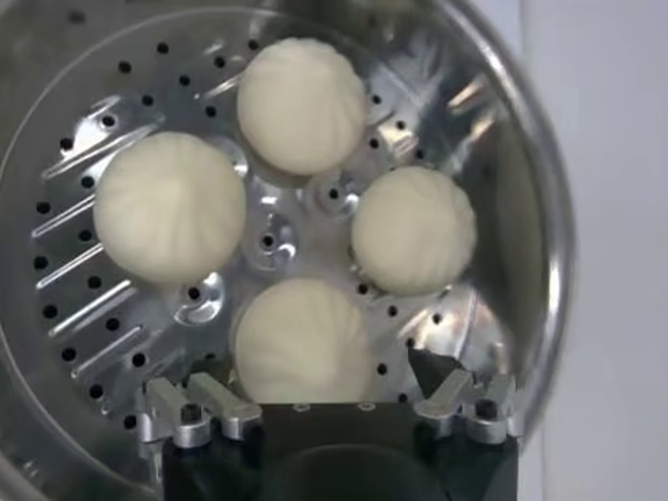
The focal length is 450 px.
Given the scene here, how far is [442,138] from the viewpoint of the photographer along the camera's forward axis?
0.29m

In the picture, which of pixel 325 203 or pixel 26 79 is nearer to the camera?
pixel 26 79

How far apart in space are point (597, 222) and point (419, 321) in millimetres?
278

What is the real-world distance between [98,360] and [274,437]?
12.2cm

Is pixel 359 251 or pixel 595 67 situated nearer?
pixel 359 251

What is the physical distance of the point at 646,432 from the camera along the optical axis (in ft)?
1.35

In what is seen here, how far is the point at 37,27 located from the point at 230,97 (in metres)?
0.10

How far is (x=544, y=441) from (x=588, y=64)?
39.1 cm

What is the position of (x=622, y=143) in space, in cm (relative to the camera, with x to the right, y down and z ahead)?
(27.7, -10.3, 45.1)

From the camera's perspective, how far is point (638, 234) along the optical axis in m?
0.44

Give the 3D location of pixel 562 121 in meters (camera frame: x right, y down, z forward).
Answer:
(0.245, -0.138, 0.500)

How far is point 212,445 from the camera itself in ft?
0.46

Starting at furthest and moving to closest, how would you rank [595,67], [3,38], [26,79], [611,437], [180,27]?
[595,67], [611,437], [180,27], [26,79], [3,38]

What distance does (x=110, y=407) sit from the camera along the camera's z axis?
21.5 cm

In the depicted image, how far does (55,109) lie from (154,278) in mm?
110

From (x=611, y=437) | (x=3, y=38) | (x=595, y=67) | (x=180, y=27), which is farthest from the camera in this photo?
(x=595, y=67)

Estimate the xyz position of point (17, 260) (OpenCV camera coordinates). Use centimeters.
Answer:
(-15.7, 0.5, 21.0)

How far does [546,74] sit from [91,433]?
0.56m

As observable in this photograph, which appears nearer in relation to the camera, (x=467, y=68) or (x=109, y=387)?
(x=109, y=387)

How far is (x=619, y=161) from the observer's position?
1.481 feet

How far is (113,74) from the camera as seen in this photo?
0.793 feet

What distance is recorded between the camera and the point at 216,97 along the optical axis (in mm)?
261

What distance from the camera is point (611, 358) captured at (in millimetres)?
427
